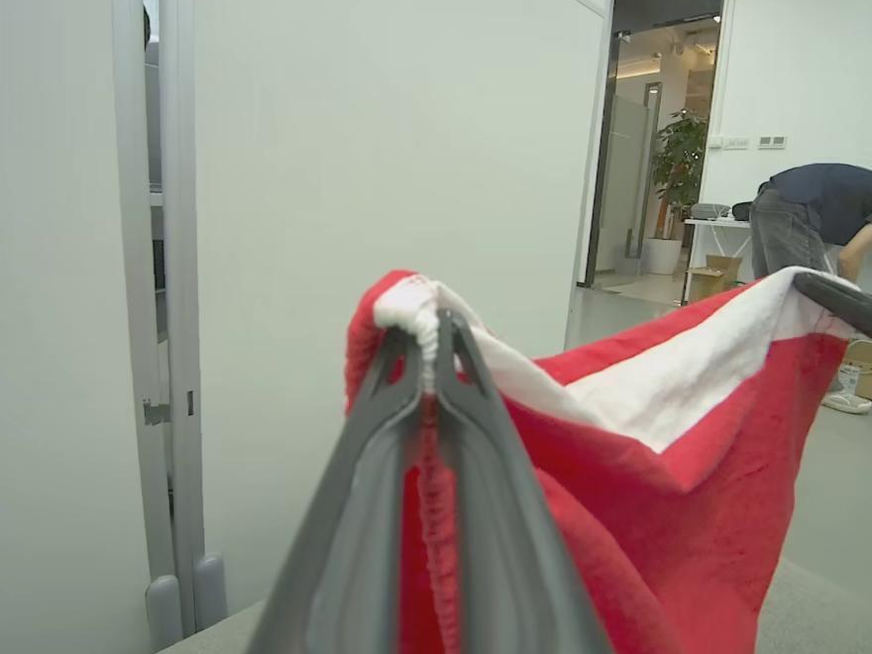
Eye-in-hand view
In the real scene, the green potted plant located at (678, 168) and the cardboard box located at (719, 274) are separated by 119 cm, point to point.
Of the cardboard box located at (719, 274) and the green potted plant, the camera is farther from the green potted plant.
